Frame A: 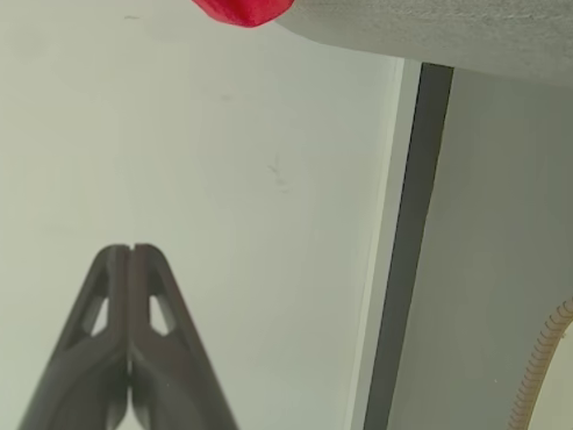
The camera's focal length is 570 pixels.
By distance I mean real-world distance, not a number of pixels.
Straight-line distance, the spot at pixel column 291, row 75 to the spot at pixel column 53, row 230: 325 millimeters.
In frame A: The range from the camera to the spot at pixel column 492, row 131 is 686 millimeters.
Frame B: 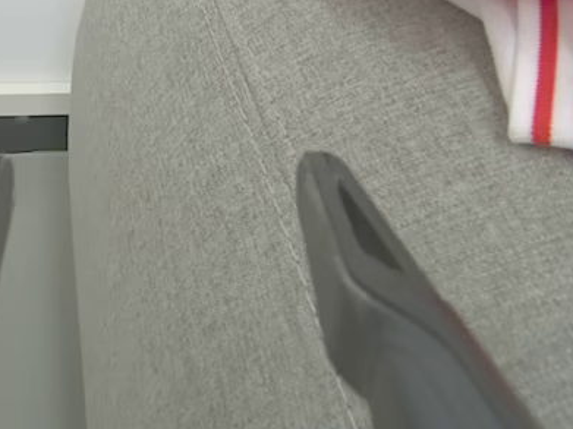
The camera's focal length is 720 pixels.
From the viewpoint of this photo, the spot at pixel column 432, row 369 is 76 millimeters away.
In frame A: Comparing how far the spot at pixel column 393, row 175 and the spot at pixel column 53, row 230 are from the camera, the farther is the spot at pixel column 393, row 175.
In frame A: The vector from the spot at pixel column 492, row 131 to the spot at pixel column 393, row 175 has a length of 114 millimeters.
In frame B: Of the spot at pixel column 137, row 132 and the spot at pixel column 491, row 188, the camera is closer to the spot at pixel column 491, row 188.
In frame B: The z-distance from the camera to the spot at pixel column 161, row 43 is 226 millimeters.
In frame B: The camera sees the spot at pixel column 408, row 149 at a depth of 159 millimeters.
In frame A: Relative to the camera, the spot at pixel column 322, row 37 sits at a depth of 411 millimeters.
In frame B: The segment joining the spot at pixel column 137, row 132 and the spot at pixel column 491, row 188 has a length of 117 millimeters.
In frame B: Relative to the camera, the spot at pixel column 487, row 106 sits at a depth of 165 millimeters.
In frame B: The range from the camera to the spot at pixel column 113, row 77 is 253 millimeters.
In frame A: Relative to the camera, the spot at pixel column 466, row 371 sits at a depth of 743 millimeters.
